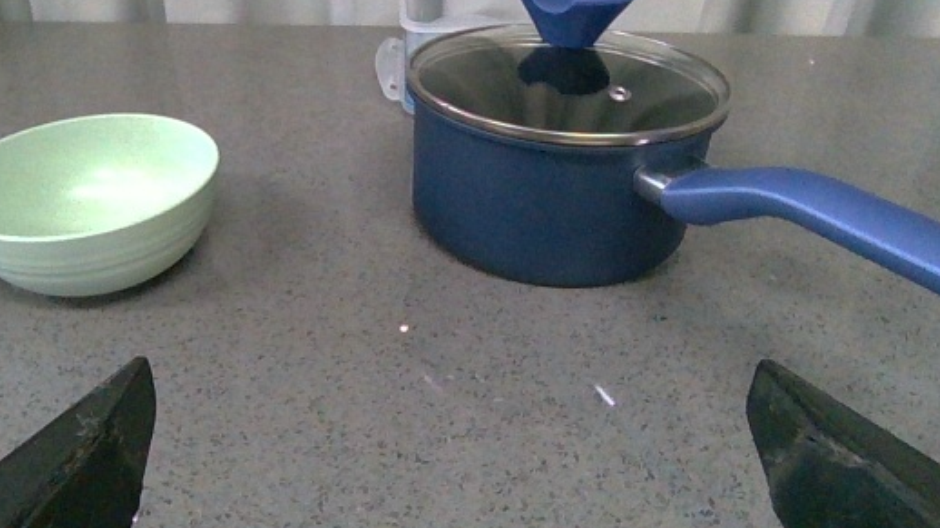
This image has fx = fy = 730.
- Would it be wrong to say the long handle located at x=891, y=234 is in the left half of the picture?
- yes
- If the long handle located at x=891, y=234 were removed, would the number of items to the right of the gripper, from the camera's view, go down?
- yes
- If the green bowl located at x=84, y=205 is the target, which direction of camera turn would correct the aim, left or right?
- left
